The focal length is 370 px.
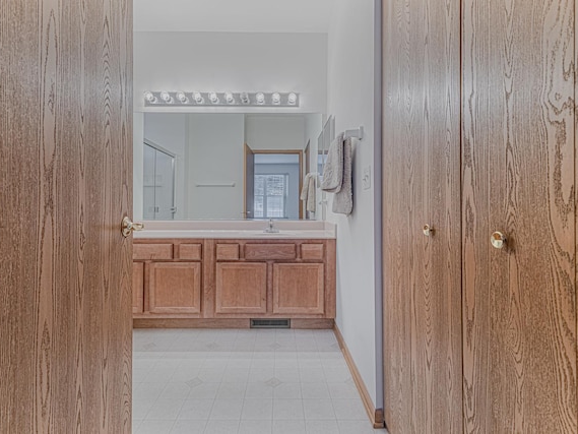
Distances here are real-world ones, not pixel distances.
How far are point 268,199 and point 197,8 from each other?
1.68 m

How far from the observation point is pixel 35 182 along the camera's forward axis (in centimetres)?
74

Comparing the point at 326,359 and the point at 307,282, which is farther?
the point at 307,282

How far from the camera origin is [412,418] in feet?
4.21

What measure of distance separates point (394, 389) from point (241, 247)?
1.74 metres

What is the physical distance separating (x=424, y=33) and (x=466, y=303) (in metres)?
0.82

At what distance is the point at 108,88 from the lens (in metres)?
1.07

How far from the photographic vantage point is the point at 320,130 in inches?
137

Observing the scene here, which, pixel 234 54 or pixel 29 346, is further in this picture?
pixel 234 54

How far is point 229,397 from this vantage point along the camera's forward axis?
1886 millimetres

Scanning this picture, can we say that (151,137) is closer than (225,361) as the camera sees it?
No

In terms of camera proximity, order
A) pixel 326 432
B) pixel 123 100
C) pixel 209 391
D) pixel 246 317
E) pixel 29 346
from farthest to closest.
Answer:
pixel 246 317 > pixel 209 391 > pixel 326 432 > pixel 123 100 > pixel 29 346

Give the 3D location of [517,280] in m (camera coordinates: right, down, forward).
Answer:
(0.43, 0.12, 0.72)

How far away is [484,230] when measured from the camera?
2.76 ft

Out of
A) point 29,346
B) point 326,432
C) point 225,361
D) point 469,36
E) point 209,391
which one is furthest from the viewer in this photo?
point 225,361

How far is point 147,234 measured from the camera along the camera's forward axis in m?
2.99

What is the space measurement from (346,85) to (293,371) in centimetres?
179

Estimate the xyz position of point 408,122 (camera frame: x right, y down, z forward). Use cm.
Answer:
(42, -33, 132)

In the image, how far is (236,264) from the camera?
2.95 meters

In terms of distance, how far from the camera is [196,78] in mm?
3443

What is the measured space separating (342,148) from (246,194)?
4.73 ft

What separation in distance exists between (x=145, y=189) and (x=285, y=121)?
4.71 feet

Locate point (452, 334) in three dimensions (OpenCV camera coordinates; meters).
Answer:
(0.43, 0.31, 0.99)
